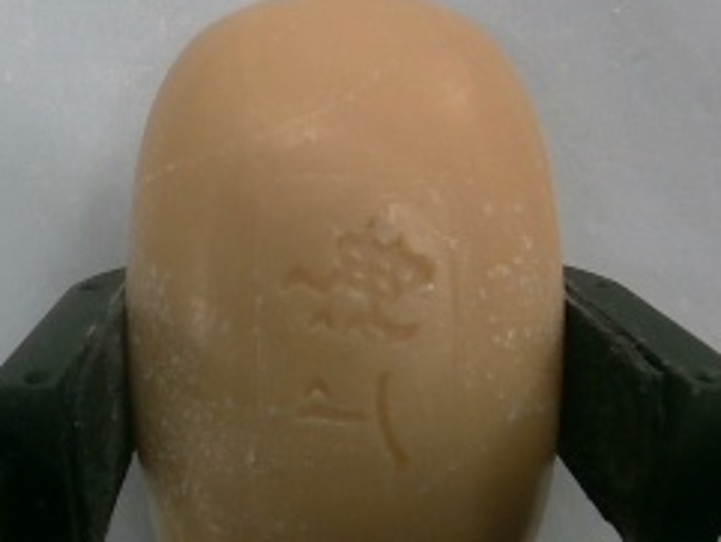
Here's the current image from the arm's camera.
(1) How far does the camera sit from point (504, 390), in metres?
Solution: Estimated at 0.070 metres.
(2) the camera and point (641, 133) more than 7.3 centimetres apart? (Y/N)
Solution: Y.
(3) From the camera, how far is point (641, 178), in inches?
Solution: Maybe 4.3 inches.
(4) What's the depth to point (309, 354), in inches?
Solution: It's roughly 2.6 inches from the lens.
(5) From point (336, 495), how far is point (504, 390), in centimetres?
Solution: My estimate is 2.1 centimetres.
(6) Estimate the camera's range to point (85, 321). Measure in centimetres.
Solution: Approximately 7.1 centimetres.
